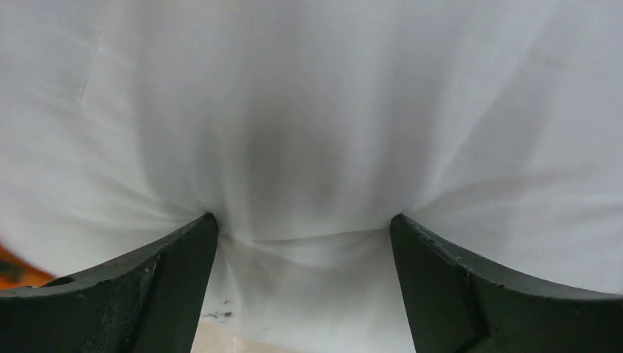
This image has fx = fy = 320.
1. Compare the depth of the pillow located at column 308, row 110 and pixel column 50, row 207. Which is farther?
Pixel column 50, row 207
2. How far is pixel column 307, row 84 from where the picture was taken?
11.4 cm
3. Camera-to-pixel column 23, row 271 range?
15.6 cm
